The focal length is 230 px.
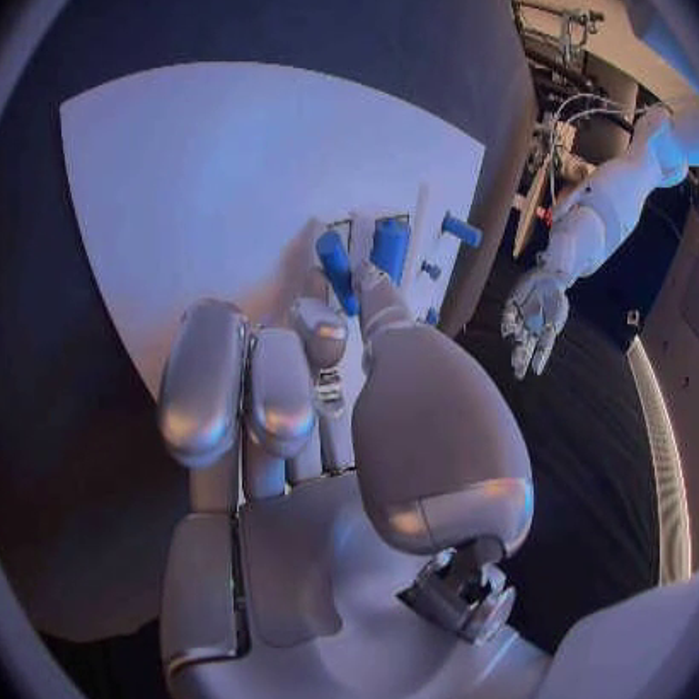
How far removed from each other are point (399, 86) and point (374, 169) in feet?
0.182

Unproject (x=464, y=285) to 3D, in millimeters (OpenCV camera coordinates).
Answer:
(256, -113, 468)

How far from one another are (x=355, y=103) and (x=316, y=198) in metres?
0.054

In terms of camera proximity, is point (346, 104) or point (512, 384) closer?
point (346, 104)

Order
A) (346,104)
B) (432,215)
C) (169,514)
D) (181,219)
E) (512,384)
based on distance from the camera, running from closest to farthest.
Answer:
1. (181,219)
2. (346,104)
3. (169,514)
4. (432,215)
5. (512,384)

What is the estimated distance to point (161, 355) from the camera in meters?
0.096

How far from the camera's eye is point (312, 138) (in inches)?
4.02

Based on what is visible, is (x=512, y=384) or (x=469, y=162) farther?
(x=512, y=384)

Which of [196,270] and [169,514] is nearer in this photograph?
[196,270]

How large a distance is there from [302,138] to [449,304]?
40.2cm

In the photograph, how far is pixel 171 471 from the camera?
124 mm

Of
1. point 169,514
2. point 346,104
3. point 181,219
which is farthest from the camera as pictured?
point 169,514

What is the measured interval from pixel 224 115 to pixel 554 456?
4.527 ft

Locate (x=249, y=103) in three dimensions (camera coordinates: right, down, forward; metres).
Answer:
(-0.045, -0.086, 0.073)

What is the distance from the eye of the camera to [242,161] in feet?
0.279

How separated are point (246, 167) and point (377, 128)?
0.091m

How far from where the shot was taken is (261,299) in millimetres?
128

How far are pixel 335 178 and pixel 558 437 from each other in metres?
1.401

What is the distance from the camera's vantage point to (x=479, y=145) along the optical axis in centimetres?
23.3

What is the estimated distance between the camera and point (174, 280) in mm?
87

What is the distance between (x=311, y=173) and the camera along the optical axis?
11.2cm

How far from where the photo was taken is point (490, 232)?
1.472 ft

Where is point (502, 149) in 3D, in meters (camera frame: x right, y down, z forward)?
(0.272, -0.286, 0.296)
